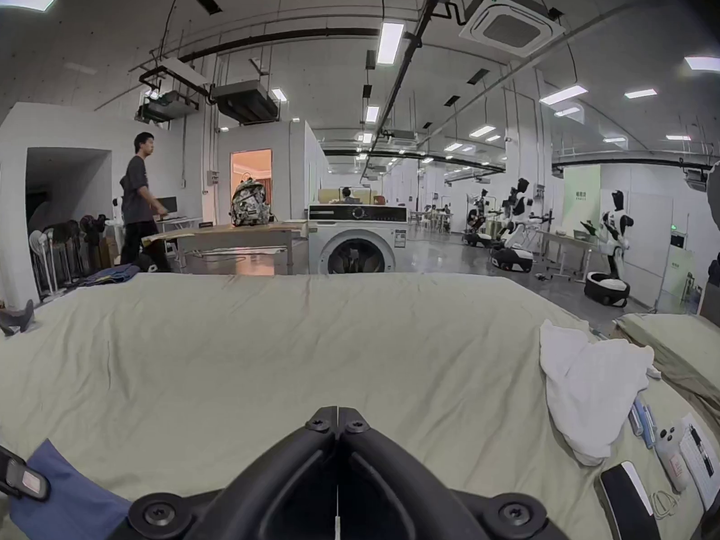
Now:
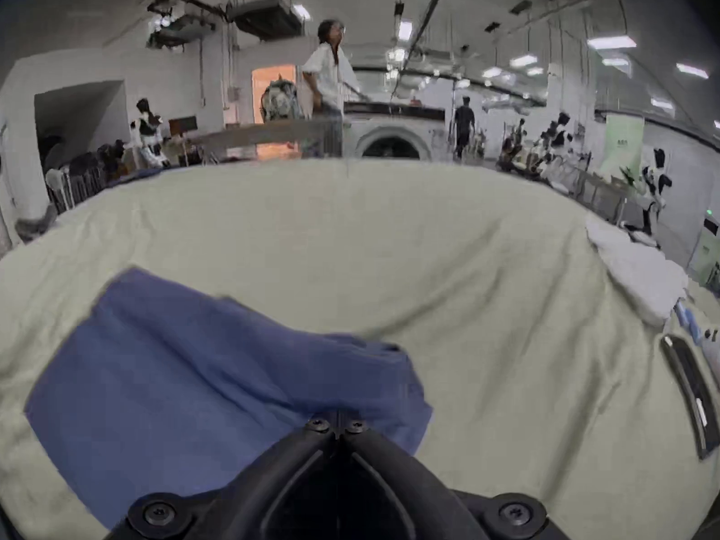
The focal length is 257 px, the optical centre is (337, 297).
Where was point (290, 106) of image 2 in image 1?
[259, 211]
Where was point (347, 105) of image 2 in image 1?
[314, 209]
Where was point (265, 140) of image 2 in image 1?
[235, 245]
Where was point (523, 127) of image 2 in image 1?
[485, 197]
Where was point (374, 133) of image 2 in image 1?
[340, 237]
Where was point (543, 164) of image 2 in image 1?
[507, 233]
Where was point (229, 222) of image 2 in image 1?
[193, 391]
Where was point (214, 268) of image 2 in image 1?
[184, 455]
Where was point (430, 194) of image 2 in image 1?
[380, 343]
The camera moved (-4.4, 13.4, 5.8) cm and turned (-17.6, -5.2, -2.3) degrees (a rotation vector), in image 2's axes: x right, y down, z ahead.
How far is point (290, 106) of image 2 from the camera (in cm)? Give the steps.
In image 1: (259, 211)
Lens distortion: too large to triangulate
Depth ≈ 115.6 cm
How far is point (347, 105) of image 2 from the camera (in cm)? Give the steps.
In image 1: (314, 209)
Lens distortion: too large to triangulate
Depth ≈ 116.0 cm
